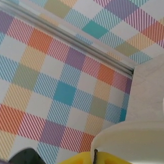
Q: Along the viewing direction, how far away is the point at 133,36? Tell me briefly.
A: Estimated at 0.800 metres.
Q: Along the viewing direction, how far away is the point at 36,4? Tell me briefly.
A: Estimated at 0.783 metres.
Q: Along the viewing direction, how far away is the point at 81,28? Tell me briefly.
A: Estimated at 0.844 metres.
